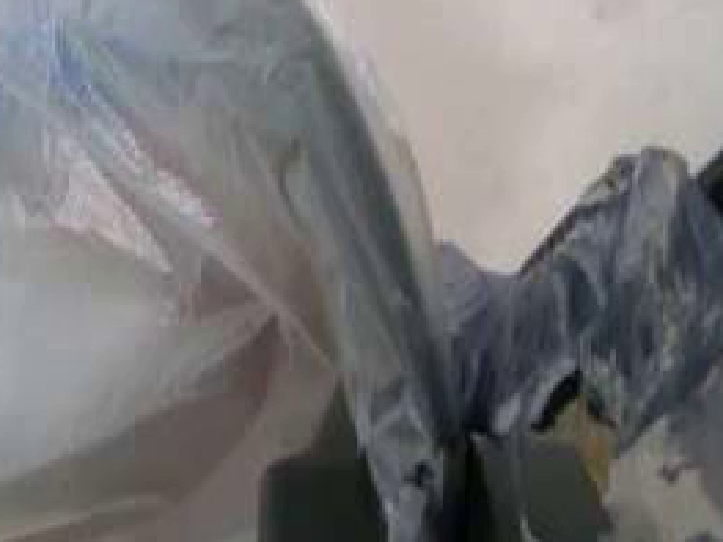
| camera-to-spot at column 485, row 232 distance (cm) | 49.3 |
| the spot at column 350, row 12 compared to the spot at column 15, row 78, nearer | spot at column 15, row 78 |
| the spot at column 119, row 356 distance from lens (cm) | 14.7 |
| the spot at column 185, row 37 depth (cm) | 12.7 |
